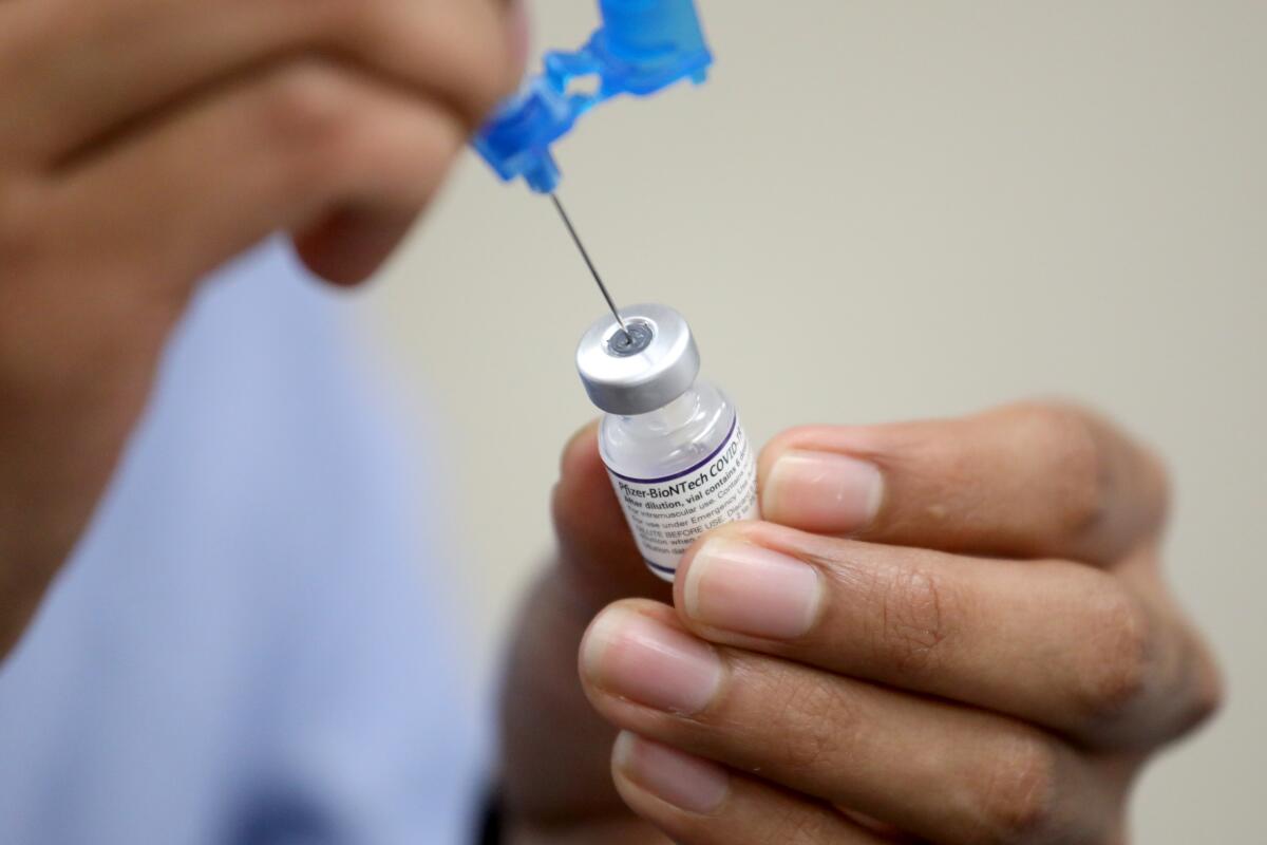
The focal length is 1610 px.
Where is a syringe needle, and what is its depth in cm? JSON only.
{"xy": [589, 264], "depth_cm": 18.0}
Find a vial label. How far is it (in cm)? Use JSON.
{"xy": [689, 502], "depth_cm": 17.9}
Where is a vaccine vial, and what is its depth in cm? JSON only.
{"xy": [665, 433], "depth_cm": 17.9}
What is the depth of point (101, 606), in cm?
26.7
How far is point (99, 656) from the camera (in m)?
0.26
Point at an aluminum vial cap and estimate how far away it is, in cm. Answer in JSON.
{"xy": [638, 360], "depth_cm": 17.3}
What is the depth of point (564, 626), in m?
0.24
